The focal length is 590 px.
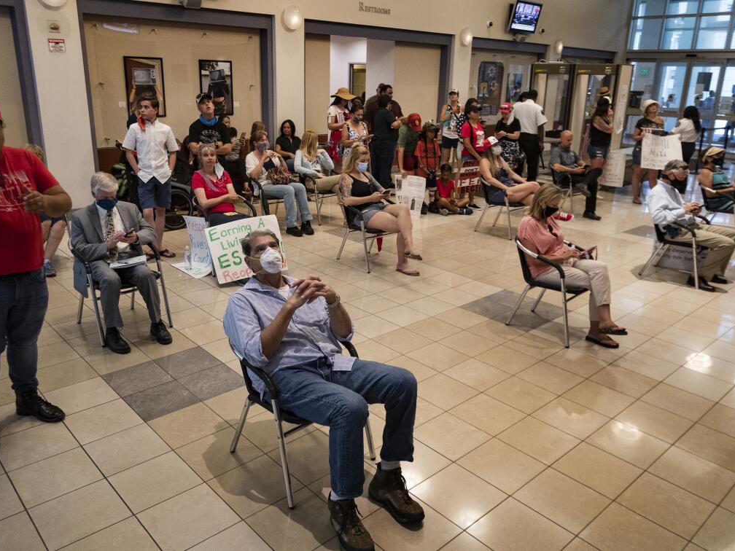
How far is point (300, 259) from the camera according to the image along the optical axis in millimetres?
6512

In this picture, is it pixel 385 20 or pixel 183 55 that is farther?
pixel 385 20

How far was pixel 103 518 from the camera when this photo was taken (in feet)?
8.67

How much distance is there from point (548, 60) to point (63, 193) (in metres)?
13.5

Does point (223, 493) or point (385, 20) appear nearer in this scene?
point (223, 493)

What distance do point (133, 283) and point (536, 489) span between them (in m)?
3.14

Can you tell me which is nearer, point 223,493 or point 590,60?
point 223,493

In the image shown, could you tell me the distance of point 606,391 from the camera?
3956 millimetres

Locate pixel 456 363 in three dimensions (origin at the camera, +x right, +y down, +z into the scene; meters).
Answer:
(0.64, 0.63, 4.24)

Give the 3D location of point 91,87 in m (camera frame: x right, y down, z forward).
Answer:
(-3.68, -2.50, 7.85)

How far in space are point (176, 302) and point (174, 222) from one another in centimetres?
275

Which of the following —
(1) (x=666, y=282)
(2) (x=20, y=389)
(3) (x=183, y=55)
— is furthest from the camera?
(3) (x=183, y=55)

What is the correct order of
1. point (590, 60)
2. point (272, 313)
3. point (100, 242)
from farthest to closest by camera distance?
point (590, 60)
point (100, 242)
point (272, 313)

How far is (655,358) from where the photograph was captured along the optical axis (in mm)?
4457

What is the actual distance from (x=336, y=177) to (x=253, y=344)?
19.3 ft

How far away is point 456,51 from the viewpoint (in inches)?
480

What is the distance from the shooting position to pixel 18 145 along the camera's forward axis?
755cm

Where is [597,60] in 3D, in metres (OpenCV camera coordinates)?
(6.25, -5.86, 16.21)

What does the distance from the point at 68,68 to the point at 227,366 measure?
5.40m

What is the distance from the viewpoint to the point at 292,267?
6219 millimetres

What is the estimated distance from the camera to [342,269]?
6243 millimetres

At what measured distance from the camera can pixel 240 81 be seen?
9344 mm

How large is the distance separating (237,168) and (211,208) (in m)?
2.45
